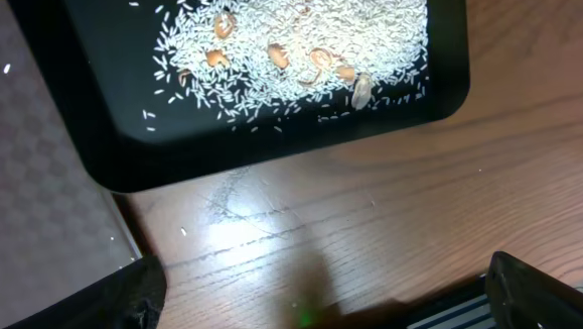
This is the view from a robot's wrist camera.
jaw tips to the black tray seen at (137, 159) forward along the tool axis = 157 mm
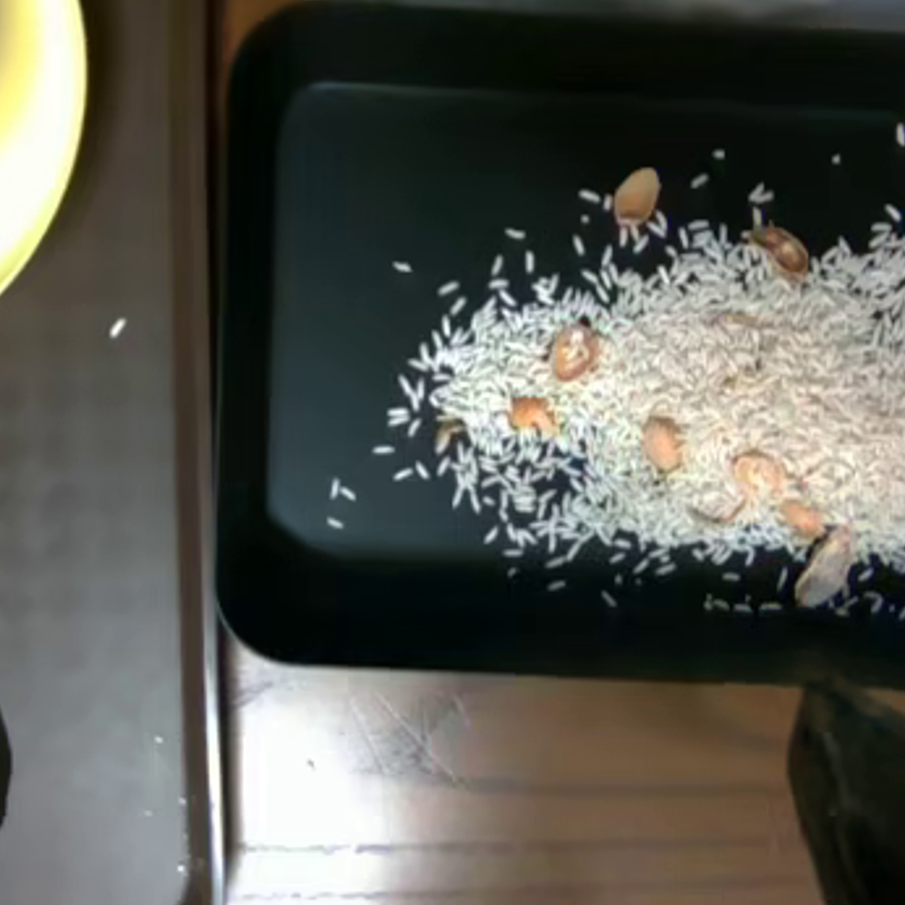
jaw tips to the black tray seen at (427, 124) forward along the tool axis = 217 mm
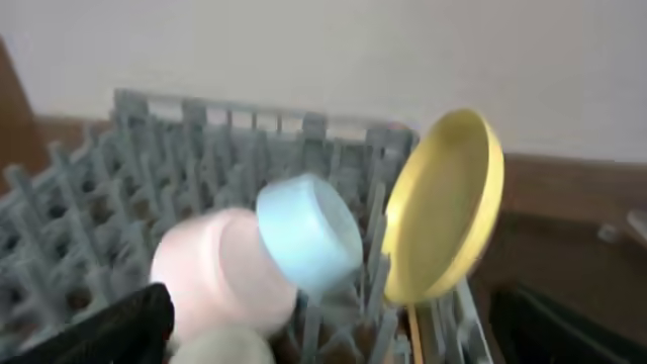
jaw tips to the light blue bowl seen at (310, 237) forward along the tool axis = 141 mm
